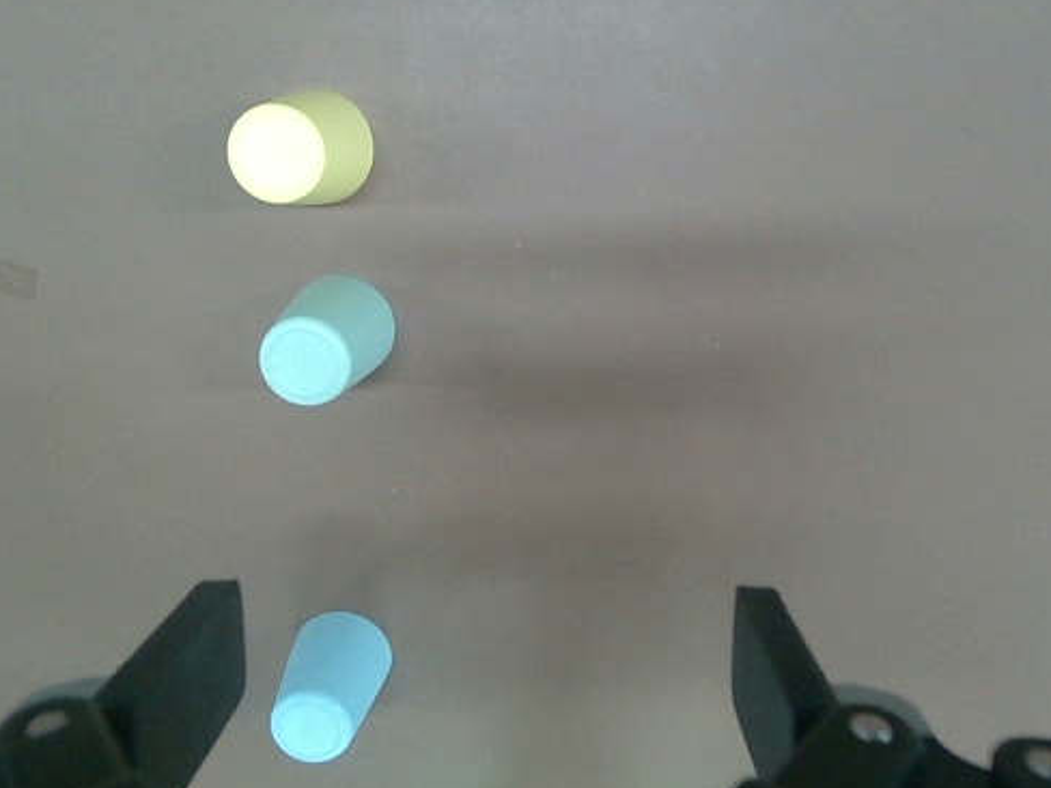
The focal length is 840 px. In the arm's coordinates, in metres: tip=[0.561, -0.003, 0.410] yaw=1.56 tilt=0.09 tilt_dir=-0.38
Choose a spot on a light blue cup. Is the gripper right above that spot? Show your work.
Light blue cup: pixel (334, 332)
Going straight down, the gripper lands at: (550, 268)
Offset right in the image ≈ -0.128 m
Offset up in the image ≈ -0.025 m
Image right, in the arm's axes = (cos(yaw), sin(yaw)) = (cos(1.56), sin(1.56)) = (0.011, 1.000)
Image up, in the arm's axes = (-sin(yaw), cos(yaw)) = (-1.000, 0.011)
Move = offset right × image right + offset up × image up = -0.128 × (0.011, 1.000) + (-0.025) × (-1.000, 0.011) = (0.024, -0.128) m
New position = tip + move = (0.561, -0.003) + (0.024, -0.128) = (0.585, -0.131) m
Length of the move = √(0.024² + (-0.128)²) = 0.130 m
Lined up (within 0.02 m)? 0.130 ≥ 0.02, so no
